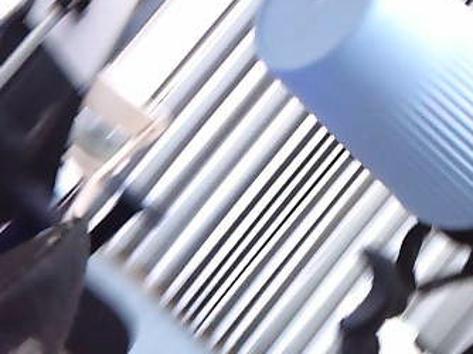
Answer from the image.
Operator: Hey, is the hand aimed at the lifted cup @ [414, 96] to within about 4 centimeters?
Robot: no
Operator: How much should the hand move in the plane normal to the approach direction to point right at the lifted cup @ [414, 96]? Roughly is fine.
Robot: 5 centimeters right / 3 centimeters down
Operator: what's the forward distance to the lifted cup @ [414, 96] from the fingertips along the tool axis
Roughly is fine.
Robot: about 16 centimeters
